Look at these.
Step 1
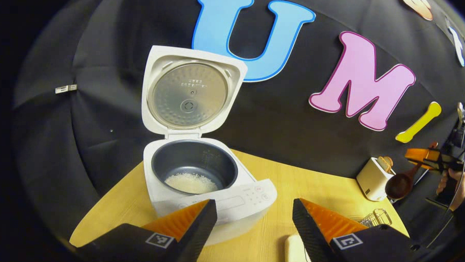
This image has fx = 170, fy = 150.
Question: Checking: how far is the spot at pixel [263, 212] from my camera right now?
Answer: 25.4 centimeters

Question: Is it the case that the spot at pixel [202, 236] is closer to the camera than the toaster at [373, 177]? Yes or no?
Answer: Yes

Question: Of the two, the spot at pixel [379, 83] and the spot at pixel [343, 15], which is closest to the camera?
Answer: The spot at pixel [343, 15]

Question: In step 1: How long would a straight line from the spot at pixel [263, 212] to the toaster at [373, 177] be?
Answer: 64.0 centimeters

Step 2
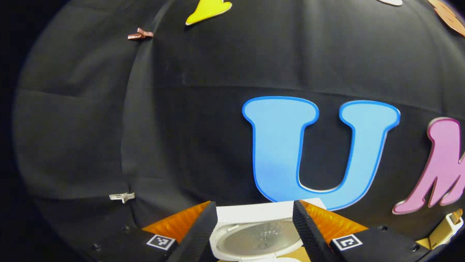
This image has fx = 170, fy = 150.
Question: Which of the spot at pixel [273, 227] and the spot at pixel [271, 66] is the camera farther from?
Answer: The spot at pixel [271, 66]

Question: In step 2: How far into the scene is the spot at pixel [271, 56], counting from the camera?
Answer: 31.7 centimeters

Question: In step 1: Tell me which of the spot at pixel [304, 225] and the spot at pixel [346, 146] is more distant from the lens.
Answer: The spot at pixel [346, 146]

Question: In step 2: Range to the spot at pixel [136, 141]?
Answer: 54.1 centimeters

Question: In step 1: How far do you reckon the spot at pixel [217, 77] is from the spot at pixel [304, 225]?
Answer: 37.2 centimeters

